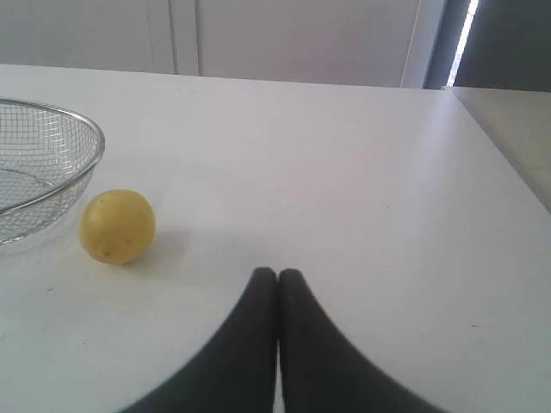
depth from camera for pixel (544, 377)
Around 0.291 meters
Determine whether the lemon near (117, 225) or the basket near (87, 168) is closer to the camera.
The lemon
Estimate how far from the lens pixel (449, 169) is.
Around 0.514 meters
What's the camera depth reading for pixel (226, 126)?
Around 0.585 meters
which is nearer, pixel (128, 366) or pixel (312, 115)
Pixel (128, 366)
